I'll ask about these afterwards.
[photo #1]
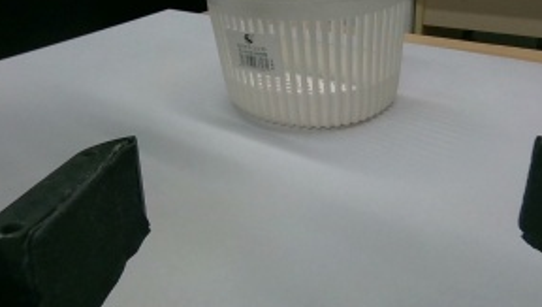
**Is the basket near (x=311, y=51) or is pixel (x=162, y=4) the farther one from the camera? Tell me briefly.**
Pixel (x=162, y=4) is the farther one.

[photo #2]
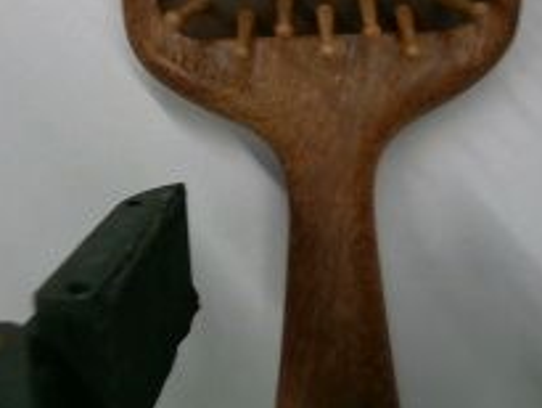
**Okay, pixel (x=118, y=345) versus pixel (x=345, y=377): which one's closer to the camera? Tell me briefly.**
Going with pixel (x=118, y=345).

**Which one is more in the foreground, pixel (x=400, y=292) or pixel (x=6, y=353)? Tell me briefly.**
The nearer one is pixel (x=6, y=353).

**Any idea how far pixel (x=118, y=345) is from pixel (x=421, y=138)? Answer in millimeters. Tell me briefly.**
Close to 82 mm.

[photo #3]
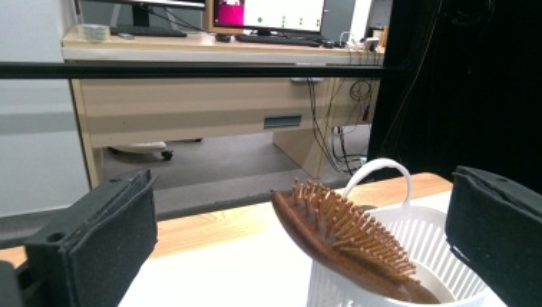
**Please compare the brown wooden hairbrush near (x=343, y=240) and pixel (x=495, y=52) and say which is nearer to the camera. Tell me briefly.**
The brown wooden hairbrush near (x=343, y=240).

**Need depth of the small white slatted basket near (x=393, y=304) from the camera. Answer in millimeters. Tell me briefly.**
Close to 215 mm.

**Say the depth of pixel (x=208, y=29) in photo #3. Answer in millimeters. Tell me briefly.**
That's 1615 mm.

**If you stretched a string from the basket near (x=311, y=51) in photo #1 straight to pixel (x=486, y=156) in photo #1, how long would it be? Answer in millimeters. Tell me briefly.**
My estimate is 132 mm.

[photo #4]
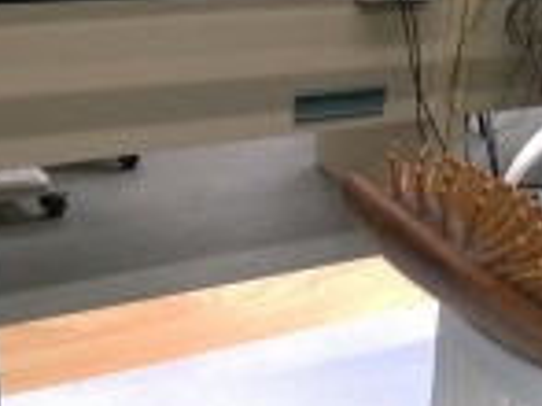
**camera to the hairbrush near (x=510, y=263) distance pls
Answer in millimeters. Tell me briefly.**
Roughly 238 mm.

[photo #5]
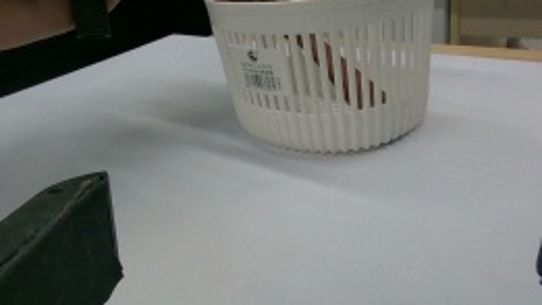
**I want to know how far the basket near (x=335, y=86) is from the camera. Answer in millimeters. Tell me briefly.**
Somewhere near 274 mm.

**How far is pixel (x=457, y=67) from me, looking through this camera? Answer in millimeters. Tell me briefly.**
I'd say 408 mm.

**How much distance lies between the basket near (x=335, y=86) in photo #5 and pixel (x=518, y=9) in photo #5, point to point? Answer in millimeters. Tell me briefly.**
It's about 1293 mm.

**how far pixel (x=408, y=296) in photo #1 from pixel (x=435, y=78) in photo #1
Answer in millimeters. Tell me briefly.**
About 245 mm, straight-line.

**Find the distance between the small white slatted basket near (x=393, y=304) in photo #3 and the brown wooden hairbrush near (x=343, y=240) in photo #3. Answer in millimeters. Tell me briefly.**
Somewhere around 68 mm.

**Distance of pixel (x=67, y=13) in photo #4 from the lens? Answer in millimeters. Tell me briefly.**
Estimated at 1341 mm.

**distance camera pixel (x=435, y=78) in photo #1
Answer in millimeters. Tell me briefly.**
Close to 362 mm.

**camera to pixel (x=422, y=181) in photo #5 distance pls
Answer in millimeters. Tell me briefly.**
I'd say 256 mm.

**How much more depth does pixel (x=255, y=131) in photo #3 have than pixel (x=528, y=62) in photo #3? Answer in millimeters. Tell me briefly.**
Pixel (x=255, y=131) in photo #3 is 410 mm farther back.

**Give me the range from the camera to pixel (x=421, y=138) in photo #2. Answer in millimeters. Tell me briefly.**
I'd say 125 mm.

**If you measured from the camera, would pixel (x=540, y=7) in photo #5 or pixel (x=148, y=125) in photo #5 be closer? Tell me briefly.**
Pixel (x=148, y=125) in photo #5.

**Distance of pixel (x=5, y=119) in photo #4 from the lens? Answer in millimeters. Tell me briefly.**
It's roughly 1387 mm from the lens.

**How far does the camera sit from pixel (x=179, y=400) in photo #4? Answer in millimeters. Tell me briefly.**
Roughly 400 mm from the viewpoint.

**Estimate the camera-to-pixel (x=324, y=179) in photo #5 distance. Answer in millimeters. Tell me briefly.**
276 mm, roughly.

